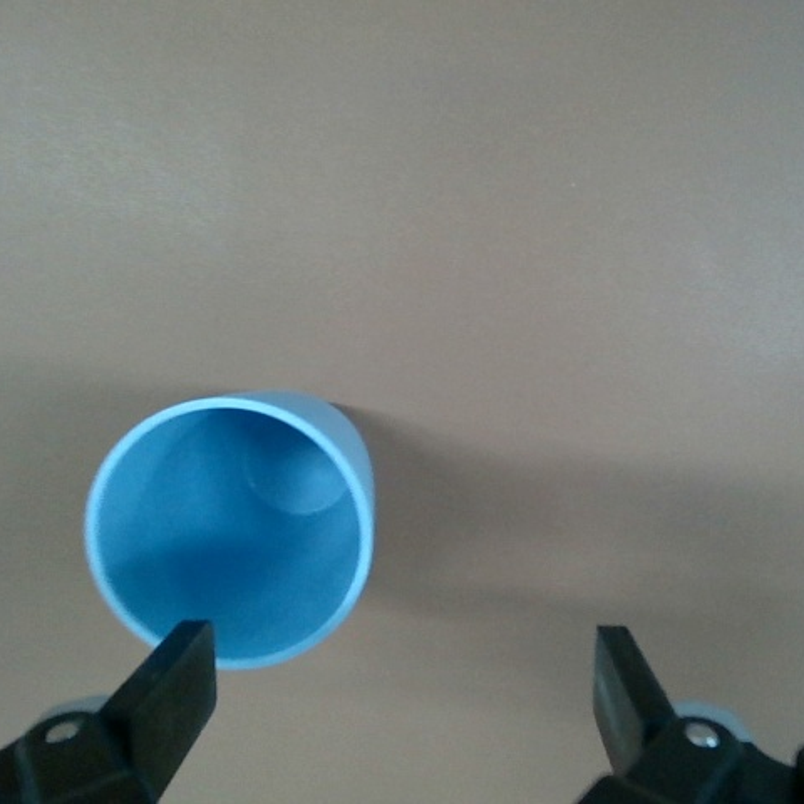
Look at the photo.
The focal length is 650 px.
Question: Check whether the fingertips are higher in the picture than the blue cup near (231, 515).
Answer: No.

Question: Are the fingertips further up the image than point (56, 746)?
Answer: Yes.

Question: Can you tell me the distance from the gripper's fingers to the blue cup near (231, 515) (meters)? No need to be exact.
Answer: Approximately 0.13 m.

